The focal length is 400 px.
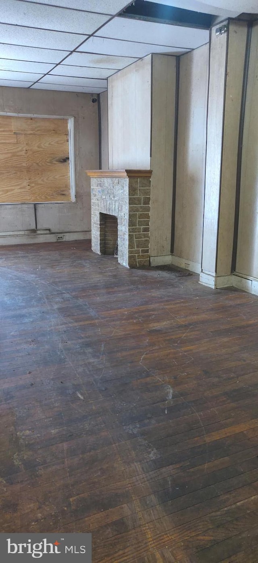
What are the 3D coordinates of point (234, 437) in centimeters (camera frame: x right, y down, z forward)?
(54, 80, 202)

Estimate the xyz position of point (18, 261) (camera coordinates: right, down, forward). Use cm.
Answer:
(-168, -31, 599)

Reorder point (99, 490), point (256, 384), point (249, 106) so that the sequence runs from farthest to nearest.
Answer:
point (249, 106), point (256, 384), point (99, 490)

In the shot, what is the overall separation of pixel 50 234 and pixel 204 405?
237 inches

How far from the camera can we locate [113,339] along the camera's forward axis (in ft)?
10.5

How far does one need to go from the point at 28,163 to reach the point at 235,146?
176 inches

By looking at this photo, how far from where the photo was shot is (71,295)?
4328 millimetres

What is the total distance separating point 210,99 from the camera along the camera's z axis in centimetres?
437

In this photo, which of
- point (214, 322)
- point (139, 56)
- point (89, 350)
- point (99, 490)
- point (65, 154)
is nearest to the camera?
point (99, 490)

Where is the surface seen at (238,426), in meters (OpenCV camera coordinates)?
(0.58, 0.77, 2.11)

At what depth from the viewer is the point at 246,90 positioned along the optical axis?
4.22m

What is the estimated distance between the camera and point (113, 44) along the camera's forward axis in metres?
4.70

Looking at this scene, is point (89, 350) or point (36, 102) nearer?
point (89, 350)

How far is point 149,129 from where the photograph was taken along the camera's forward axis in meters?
5.30

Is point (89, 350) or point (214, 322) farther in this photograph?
point (214, 322)

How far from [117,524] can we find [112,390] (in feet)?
3.20

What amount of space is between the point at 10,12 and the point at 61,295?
8.95ft

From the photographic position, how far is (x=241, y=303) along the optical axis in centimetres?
410

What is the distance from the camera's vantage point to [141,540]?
57.6 inches

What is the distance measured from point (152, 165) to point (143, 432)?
408cm

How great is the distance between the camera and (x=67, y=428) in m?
2.10

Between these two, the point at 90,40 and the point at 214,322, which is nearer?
the point at 214,322

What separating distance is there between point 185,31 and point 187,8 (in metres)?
0.60
